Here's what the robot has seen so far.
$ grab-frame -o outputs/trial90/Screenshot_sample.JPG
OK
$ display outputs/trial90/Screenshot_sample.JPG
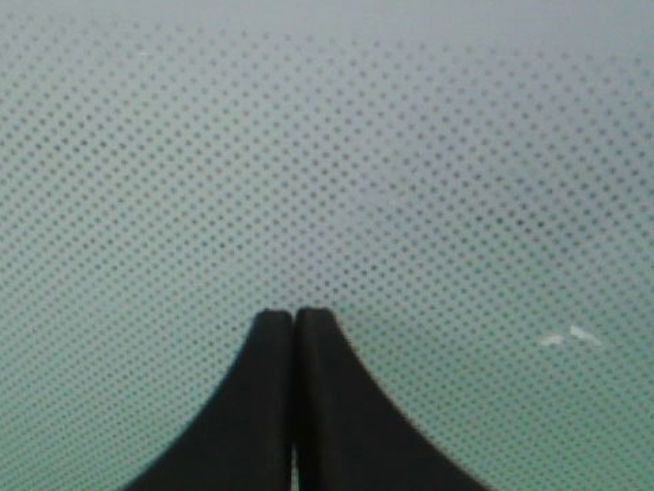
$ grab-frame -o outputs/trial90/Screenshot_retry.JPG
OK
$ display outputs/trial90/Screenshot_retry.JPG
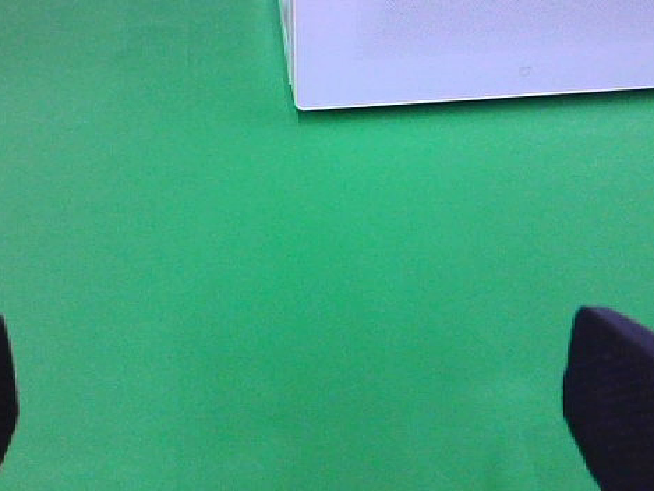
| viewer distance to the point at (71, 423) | 35.7 cm |
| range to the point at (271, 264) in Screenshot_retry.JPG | 42.0 cm |
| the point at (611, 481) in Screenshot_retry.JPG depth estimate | 11.5 cm |
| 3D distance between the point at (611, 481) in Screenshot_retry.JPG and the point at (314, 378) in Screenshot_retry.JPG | 26.9 cm |
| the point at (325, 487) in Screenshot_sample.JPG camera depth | 7.3 cm |
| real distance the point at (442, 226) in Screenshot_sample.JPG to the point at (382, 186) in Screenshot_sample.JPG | 1.5 cm |
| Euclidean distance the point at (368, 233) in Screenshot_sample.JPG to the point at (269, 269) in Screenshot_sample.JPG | 2.4 cm |
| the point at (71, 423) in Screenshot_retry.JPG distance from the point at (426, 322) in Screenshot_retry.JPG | 19.7 cm |
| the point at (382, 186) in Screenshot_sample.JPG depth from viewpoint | 14.2 cm |
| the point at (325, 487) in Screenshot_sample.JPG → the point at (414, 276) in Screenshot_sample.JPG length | 8.1 cm |
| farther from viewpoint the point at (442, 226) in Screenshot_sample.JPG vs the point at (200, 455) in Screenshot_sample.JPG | The point at (442, 226) in Screenshot_sample.JPG |
